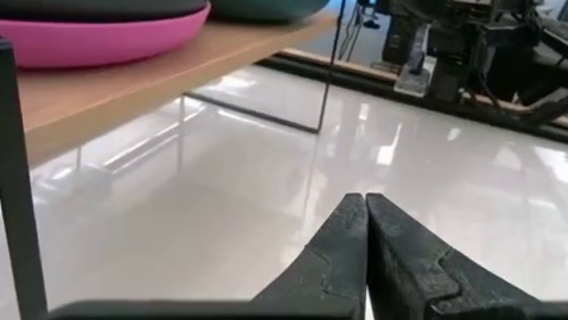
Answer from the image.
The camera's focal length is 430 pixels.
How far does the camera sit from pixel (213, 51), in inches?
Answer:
10.5 in.
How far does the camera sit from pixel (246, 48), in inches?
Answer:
11.4 in.
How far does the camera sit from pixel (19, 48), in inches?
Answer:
7.0 in.
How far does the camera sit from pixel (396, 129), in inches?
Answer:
23.1 in.
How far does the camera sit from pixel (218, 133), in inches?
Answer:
19.5 in.
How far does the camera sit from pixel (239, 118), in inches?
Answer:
21.2 in.
